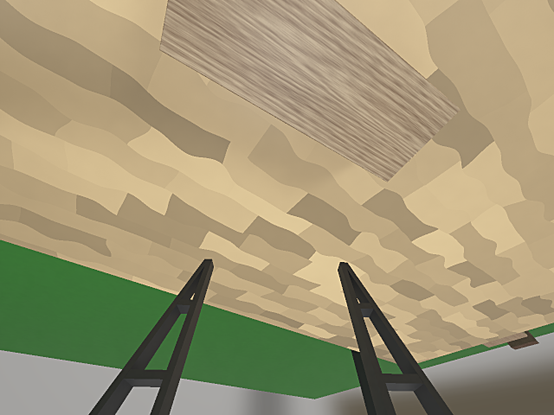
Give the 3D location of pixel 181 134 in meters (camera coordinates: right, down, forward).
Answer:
(-0.083, -0.063, 0.181)

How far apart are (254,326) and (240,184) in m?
2.550

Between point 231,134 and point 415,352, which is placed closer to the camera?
point 231,134

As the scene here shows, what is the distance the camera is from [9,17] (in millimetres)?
133

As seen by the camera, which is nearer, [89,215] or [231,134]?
[231,134]

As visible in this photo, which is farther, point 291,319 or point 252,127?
point 291,319

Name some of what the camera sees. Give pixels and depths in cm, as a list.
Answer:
- block (312, 74): 11.7 cm

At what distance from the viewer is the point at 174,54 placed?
11.0 cm

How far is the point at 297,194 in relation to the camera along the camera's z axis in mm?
222

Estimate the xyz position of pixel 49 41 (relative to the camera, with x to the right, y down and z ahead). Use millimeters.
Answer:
(-153, -112, 141)

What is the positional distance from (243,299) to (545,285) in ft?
1.638

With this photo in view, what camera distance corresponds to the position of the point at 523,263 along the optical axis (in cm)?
30.5

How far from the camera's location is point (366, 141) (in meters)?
0.141

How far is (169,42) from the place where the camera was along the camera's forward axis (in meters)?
0.107

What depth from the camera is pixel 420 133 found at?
139mm

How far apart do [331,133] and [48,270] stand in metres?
2.448

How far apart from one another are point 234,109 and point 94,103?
10.9 cm

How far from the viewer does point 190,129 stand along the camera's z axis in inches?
7.02
